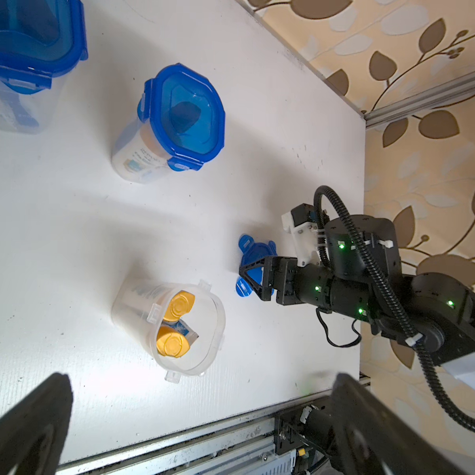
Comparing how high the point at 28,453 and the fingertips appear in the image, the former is lower.
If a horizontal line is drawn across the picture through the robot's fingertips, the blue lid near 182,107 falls above it.
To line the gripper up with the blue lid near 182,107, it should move 2 cm to the left and 8 cm up.
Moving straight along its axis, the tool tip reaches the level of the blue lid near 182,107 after 21 cm.
